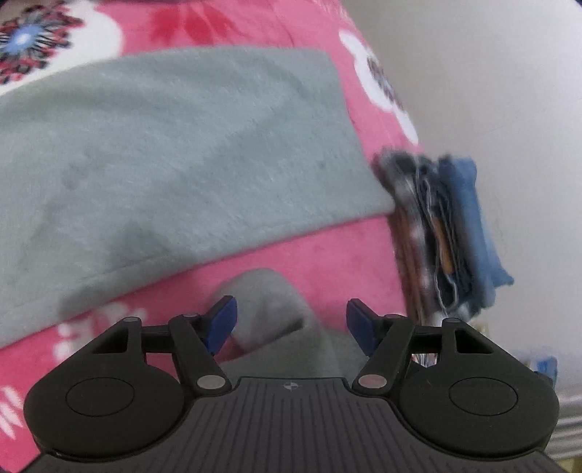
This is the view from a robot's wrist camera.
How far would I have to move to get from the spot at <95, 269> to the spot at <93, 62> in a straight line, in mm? 183 mm
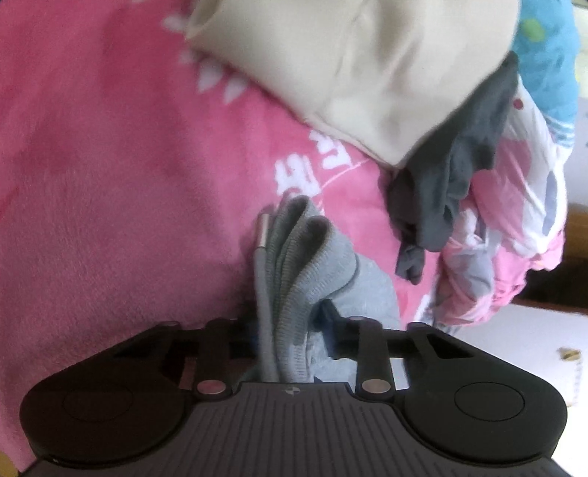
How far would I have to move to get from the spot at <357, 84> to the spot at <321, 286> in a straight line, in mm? 132 mm
